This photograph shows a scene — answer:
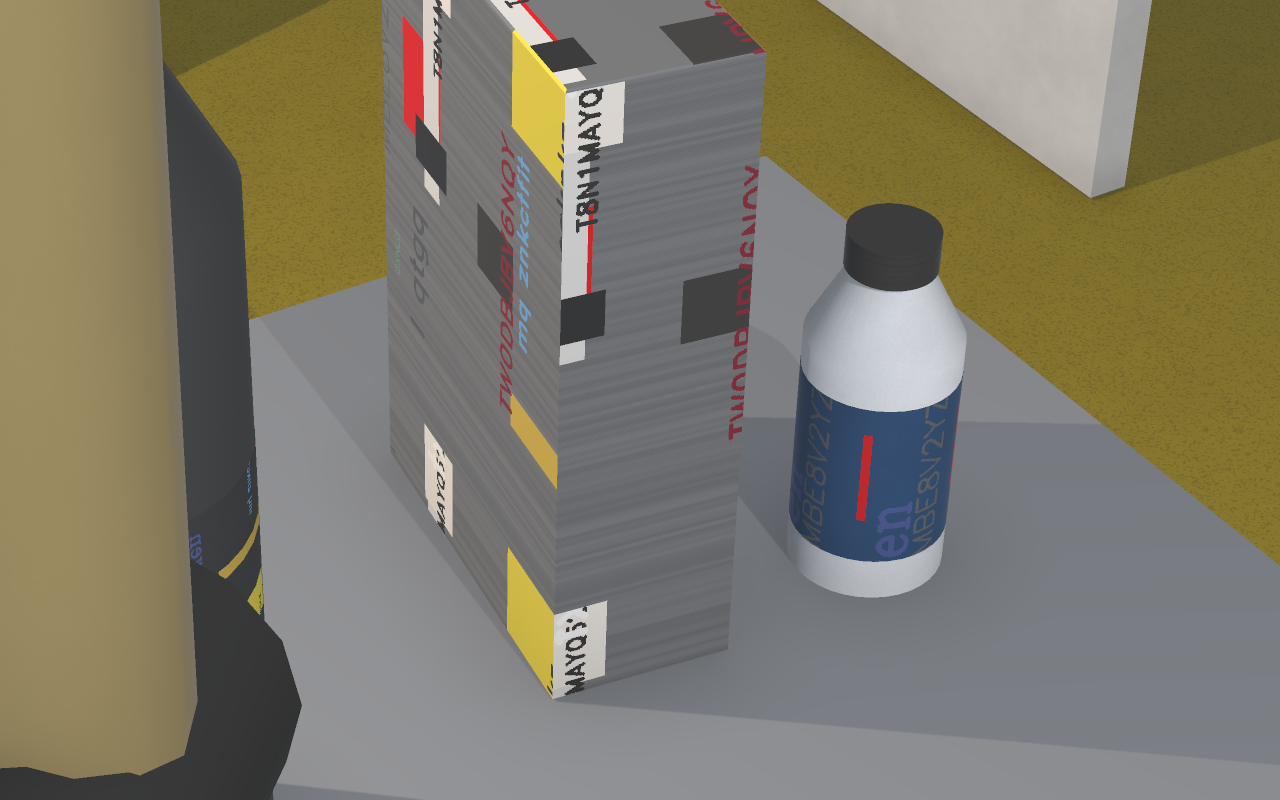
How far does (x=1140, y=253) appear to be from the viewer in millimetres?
2303

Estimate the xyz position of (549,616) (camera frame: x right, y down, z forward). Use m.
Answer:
(-0.028, 0.066, 0.938)

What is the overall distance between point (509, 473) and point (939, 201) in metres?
1.447

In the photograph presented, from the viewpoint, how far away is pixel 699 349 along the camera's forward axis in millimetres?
899

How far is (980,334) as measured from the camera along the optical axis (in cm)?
112.4

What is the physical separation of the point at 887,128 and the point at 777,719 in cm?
152.8

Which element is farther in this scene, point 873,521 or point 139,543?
point 873,521

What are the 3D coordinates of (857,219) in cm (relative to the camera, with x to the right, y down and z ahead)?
(6.7, -5.6, 95.1)

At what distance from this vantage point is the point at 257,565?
81.6cm

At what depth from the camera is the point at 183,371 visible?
746 mm

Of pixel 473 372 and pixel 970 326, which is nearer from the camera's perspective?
pixel 473 372

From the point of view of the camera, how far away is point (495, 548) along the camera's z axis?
97.1 centimetres

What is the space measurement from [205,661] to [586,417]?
0.245m

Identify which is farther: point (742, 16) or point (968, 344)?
point (742, 16)

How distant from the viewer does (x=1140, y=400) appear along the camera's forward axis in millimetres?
2150

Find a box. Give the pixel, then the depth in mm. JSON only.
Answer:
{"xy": [575, 311], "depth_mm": 870}

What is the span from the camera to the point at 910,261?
3.072 feet

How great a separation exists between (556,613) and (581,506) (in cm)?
4.0
